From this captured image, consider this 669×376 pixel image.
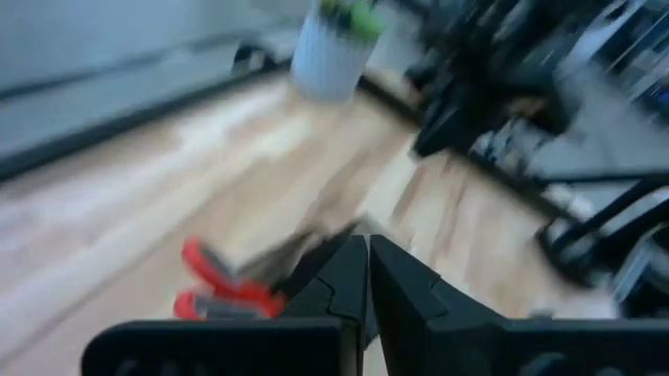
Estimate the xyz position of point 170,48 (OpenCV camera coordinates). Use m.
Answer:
(-1.051, -0.899, 2.117)

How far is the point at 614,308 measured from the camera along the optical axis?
0.56m

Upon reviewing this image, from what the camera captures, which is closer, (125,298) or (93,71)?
(125,298)

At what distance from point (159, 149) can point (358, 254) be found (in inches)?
16.19

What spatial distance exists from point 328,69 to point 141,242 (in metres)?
0.41

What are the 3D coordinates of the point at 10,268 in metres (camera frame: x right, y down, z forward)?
(-0.270, 0.065, 0.277)

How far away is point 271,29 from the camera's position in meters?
2.92

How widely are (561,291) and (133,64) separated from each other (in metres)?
2.19

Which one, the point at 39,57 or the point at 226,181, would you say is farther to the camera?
the point at 39,57

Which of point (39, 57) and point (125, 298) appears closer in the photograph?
point (125, 298)

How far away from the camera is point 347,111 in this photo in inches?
26.74

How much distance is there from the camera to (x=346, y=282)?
72mm

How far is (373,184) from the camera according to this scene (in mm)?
544

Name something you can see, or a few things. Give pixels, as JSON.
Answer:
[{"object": "scissors", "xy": [220, 284]}]

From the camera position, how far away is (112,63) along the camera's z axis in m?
1.80

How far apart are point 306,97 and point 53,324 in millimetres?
498

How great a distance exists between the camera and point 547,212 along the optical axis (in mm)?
681

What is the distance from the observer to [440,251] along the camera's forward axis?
1.614 ft
